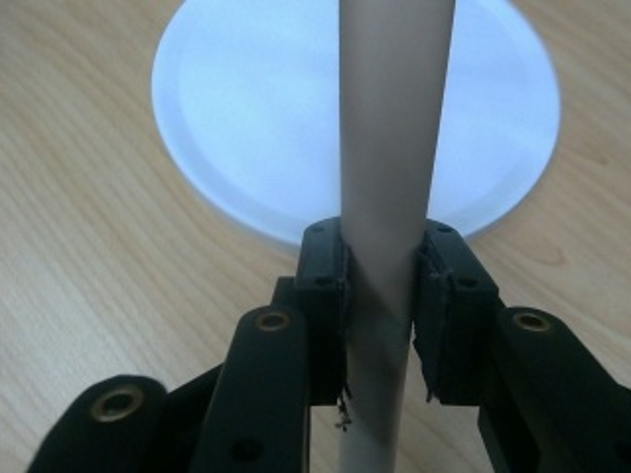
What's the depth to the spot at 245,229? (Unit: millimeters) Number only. 190
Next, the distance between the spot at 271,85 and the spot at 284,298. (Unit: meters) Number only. 0.163
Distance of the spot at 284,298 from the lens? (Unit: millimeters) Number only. 84
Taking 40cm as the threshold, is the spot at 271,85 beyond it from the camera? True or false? False
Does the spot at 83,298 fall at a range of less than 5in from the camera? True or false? False
